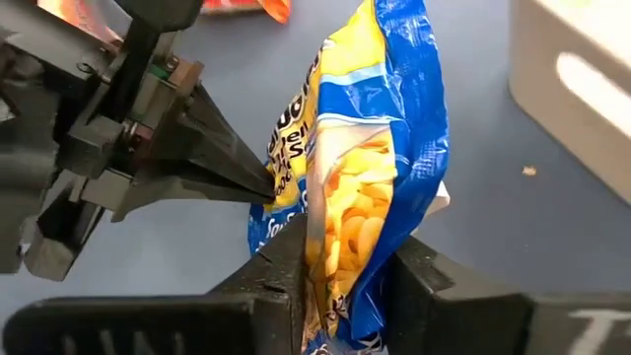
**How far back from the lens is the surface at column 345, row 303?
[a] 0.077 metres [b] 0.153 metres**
[a]

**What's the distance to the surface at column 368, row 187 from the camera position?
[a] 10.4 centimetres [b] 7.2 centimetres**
[b]

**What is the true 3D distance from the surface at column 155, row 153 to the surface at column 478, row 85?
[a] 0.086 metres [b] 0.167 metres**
[b]

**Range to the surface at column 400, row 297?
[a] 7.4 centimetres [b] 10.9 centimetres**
[a]

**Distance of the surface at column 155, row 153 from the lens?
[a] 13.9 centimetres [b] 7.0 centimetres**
[a]

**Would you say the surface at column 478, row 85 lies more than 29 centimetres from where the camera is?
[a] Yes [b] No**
[b]

